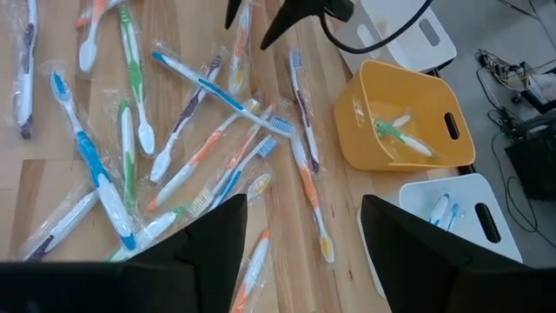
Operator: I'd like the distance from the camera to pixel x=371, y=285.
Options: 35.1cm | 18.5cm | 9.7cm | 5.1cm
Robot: 35.1cm
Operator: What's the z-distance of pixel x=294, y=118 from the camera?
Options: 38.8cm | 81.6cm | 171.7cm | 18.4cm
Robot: 38.8cm
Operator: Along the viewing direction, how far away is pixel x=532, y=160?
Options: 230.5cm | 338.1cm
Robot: 230.5cm
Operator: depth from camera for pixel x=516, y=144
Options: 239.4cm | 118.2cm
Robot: 239.4cm
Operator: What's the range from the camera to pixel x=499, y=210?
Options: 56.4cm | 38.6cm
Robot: 38.6cm
